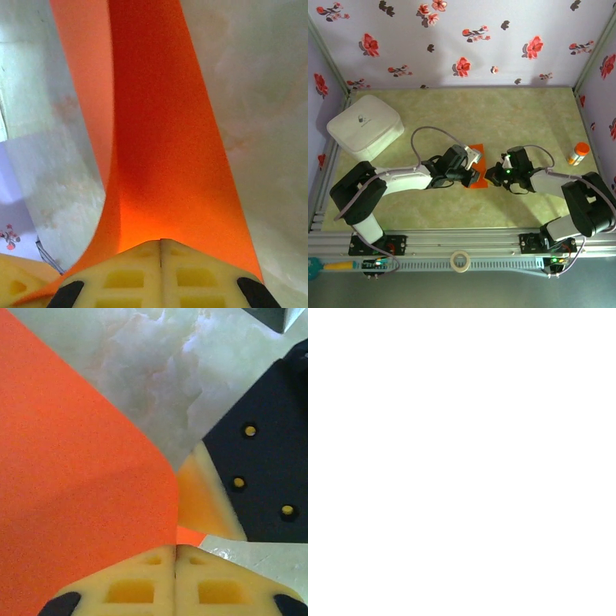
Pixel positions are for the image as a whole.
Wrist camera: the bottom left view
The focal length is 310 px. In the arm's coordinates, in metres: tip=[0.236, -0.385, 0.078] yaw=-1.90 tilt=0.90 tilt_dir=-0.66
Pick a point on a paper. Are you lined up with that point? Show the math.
Paper: pixel (22, 485)
Spot straight below the gripper: (129, 544)
Gap right in the picture ≈ -0.050 m
Gap up in the picture ≈ 0.024 m
Picture right, in the arm's axes = (cos(yaw), sin(yaw)) = (cos(-1.90), sin(-1.90)) = (-0.323, -0.946)
Picture up, in the arm's axes = (-sin(yaw), cos(yaw)) = (0.946, -0.323)
Move = gap right × picture right + gap up × picture up = -0.050 × (-0.323, -0.946) + 0.024 × (0.946, -0.323) = (0.039, 0.040) m
Goal = tip + move = (0.236, -0.385) + (0.039, 0.040) = (0.275, -0.345) m
Length of the move = √(0.039² + 0.040²) = 0.056 m
Lined up (within 0.02 m)? 0.056 ≥ 0.02, so no
